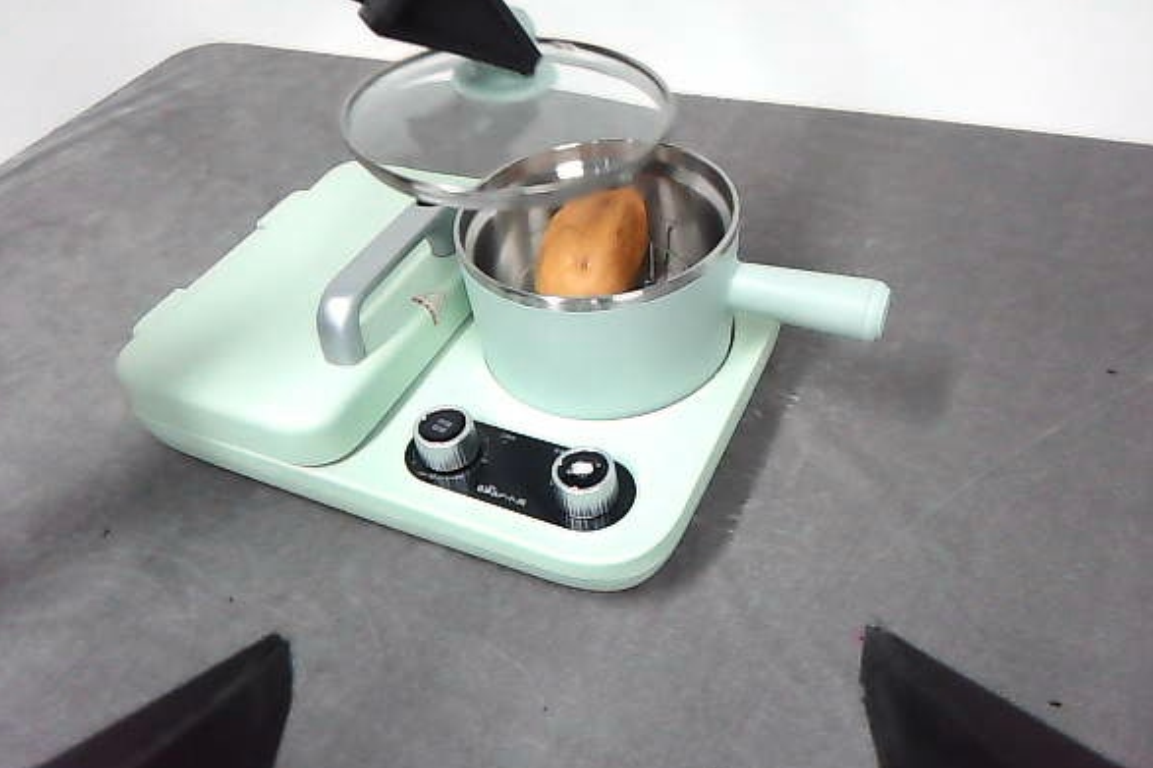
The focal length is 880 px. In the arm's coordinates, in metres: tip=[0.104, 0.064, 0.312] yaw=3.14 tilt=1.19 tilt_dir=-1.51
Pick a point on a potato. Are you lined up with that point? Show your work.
Potato: at (596, 242)
Going straight down, the gripper lands: below the image
Offset right in the image: about -0.011 m
Offset up in the image: about 0.348 m
Image right, in the arm's axes = (cos(yaw), sin(yaw)) = (cos(3.14), sin(3.14)) = (-1.000, 0.002)
Image up, in the arm's axes = (-sin(yaw), cos(yaw)) = (-0.002, -1.000)
Move = offset right * image right + offset up * image up = -0.011 * (-1.000, 0.002) + 0.348 * (-0.002, -1.000) = (0.010, -0.348) m
Target = tip + move = (0.104, 0.064) + (0.010, -0.348) = (0.114, -0.284) m
Distance to move = sqrt(0.010^2 + (-0.348)^2) = 0.348 m
Lined up (within 0.02 m)? 0.348 >= 0.02, so no
